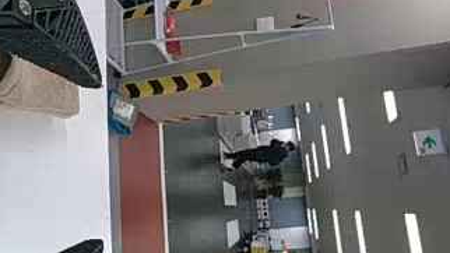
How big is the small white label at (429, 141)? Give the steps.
Actual size ~ 22.7 cm
Edge pixels: (416, 143), (442, 141)
Size in pixels = sqrt((442 - 416)**2 + (143 - 141)**2) = 26 px
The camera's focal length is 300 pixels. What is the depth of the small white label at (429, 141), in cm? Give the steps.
Distance = focal length * actual size / size in pixels = 300 * 22.7 / 26 = 261.9 cm
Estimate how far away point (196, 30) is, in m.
2.301
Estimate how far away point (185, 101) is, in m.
2.565
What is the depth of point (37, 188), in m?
0.390
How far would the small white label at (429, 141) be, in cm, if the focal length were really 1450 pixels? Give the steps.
Distance = focal length * actual size / size in pixels = 1450 * 22.7 / 26 = 1266.0 cm
